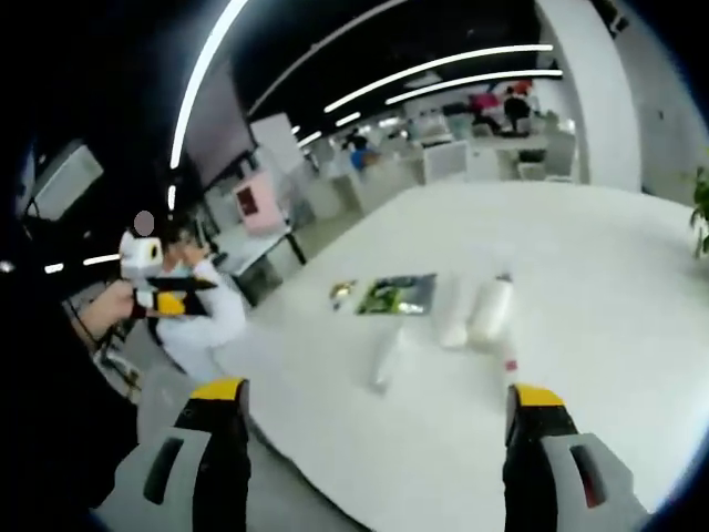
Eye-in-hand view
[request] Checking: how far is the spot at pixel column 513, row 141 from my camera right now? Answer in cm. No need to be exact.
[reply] 190 centimeters
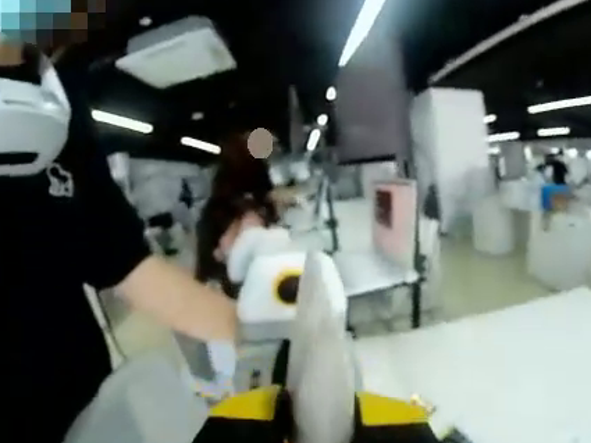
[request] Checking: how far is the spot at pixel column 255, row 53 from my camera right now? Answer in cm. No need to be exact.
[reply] 300 centimeters
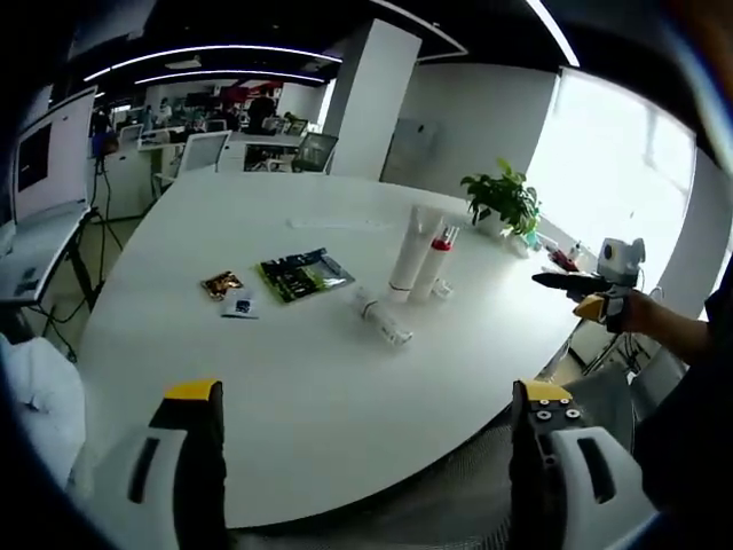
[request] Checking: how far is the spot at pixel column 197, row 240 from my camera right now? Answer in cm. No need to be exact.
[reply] 44 centimeters
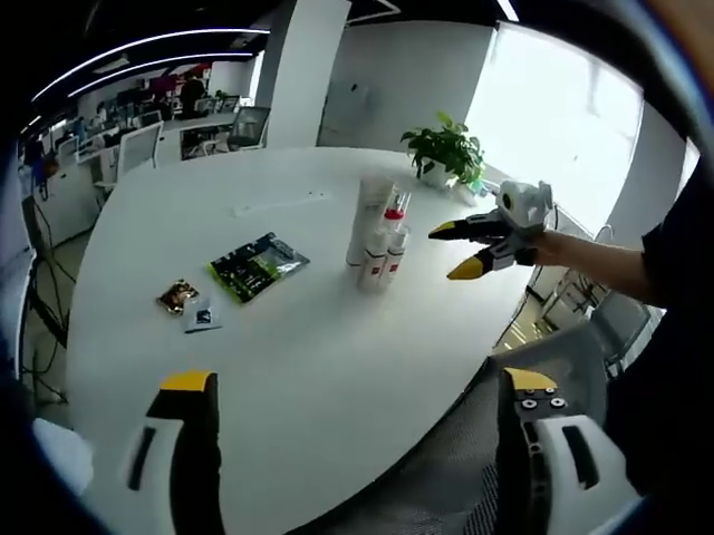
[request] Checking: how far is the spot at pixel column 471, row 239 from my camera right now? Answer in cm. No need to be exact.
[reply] 35 centimeters
